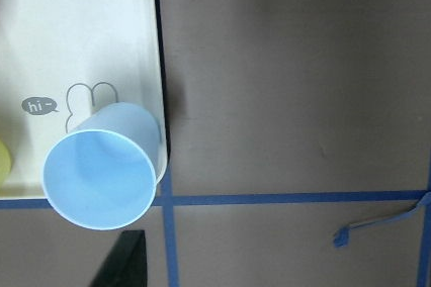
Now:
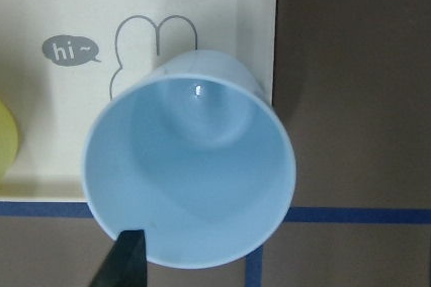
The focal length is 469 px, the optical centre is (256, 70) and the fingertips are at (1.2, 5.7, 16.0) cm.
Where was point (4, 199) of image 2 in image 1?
[4, 198]
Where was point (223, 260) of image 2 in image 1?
[123, 225]
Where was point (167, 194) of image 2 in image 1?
[97, 190]
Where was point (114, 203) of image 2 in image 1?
[63, 196]
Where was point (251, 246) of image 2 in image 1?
[137, 217]
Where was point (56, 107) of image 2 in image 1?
[33, 140]
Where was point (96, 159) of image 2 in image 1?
[51, 173]
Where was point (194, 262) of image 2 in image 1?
[107, 226]
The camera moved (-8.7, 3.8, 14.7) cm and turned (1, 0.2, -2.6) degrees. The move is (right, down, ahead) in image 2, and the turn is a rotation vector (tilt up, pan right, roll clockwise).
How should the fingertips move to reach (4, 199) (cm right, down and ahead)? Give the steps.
In image 1: (4, 198)
Lens distortion: small
Corrected for the turn = (4, 198) rotated by (-1, -0.2, 2.6) degrees = (-5, 195)
Shift in x = -5 - 4 = -9 px, too small to triangulate
Depth by eye ≈ 25.0 cm
Right of the camera = (x - centre x) × depth / focal length = (4 - 256) × 25.0 / 469 = -13.4 cm
Down from the camera = (y - centre y) × depth / focal length = (199 - 70) × 25.0 / 469 = 6.9 cm
From the fingertips = (right, down, depth) - fingertips = (-13.4, 6.9, 25.0) - (1.2, 5.7, 16.0) = (-14.6, 1.2, 9.0) cm
Between the fingers? no
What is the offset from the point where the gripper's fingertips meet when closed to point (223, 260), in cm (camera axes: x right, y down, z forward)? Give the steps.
In image 1: (123, 225)
Lens distortion: small
Corrected for the turn = (123, 225) rotated by (-1, -0.2, 2.6) degrees = (113, 228)
Shift in x = 113 - 223 = -110 px
Pixels from centre = 113 - 256 = -143 px
Depth = (focal length × move right - pixels from centre × move ahead) / shift = (469 × (-8.7) - (-143) × 14.7) / (-110) = (-4080.3 - (-2102.1)) / (-110) = -1978.2 / (-110) = 18.0 cm
Right of the camera = (x - centre x) × depth / focal length = (223 - 256) × 18.0 / 469 = -1.3 cm
Down from the camera = (y - centre y) × depth / focal length = (260 - 70) × 18.0 / 469 = 7.3 cm
From the fingertips = (right, down, depth) - fingertips = (-1.3, 7.3, 18.0) - (1.2, 5.7, 16.0) = (-2.5, 1.6, 2.0) cm
Between the fingers? no
